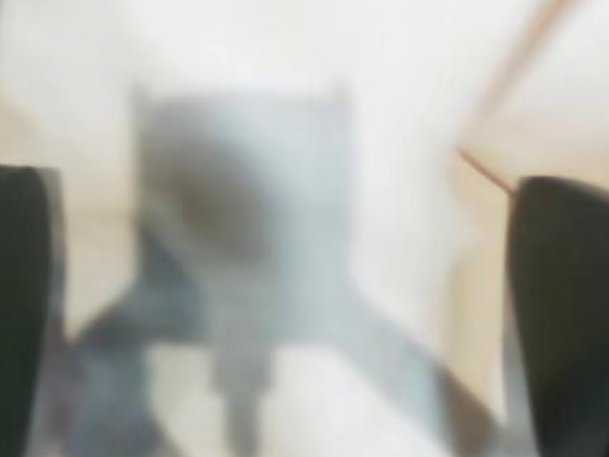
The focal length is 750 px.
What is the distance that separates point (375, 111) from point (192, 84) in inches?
1.11

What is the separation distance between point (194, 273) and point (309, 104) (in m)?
0.032

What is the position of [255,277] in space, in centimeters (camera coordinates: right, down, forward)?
(-0.8, 0.8, 12.1)

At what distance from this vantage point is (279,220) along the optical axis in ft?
0.393

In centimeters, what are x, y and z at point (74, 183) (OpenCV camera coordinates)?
(-3.7, -0.7, 12.0)

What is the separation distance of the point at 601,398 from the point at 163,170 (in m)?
0.073

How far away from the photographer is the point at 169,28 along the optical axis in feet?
0.382

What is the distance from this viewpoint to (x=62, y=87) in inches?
4.67

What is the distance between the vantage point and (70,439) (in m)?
0.126

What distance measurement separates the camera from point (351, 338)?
122 mm

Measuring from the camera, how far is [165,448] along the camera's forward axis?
0.411ft

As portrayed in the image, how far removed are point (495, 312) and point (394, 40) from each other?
0.044m

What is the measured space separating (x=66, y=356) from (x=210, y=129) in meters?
0.045

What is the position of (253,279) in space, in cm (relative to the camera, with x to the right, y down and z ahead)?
(-0.9, 0.8, 12.1)

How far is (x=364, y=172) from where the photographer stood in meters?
0.118

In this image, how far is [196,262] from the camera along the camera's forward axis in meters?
0.122

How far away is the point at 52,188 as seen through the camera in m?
0.121
